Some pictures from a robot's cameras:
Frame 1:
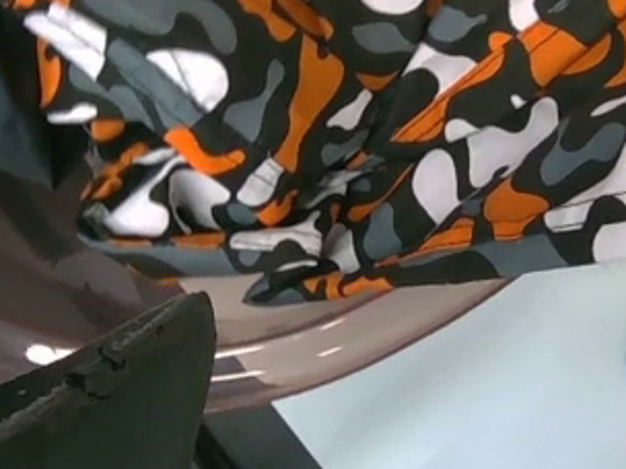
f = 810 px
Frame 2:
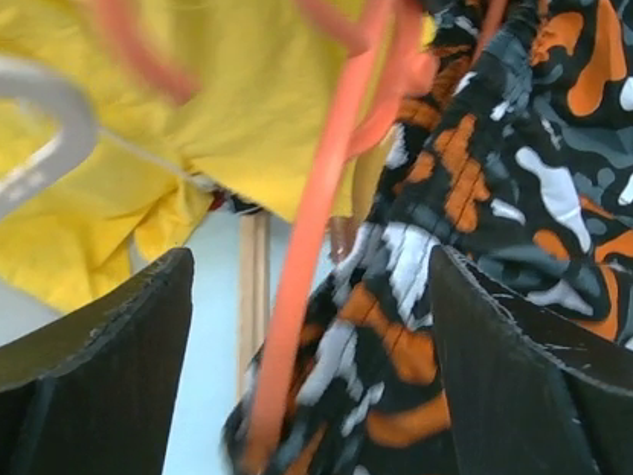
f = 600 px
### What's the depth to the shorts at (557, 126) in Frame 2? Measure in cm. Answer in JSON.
{"result_cm": 24.9}

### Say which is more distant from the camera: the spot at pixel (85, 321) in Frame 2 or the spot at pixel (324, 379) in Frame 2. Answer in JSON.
{"result": "spot at pixel (324, 379) in Frame 2"}

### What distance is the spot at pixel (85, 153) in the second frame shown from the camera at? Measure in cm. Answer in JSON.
{"result_cm": 25.7}

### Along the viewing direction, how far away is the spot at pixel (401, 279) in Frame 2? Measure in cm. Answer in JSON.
{"result_cm": 20.0}

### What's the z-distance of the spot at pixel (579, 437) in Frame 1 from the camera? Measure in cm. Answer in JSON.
{"result_cm": 36.9}

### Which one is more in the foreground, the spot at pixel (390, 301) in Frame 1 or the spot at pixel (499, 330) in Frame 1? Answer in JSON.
{"result": "spot at pixel (390, 301) in Frame 1"}

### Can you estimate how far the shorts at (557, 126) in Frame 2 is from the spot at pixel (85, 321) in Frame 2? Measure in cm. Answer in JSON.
{"result_cm": 21.6}

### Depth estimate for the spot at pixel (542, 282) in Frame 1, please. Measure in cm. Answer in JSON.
{"result_cm": 37.3}

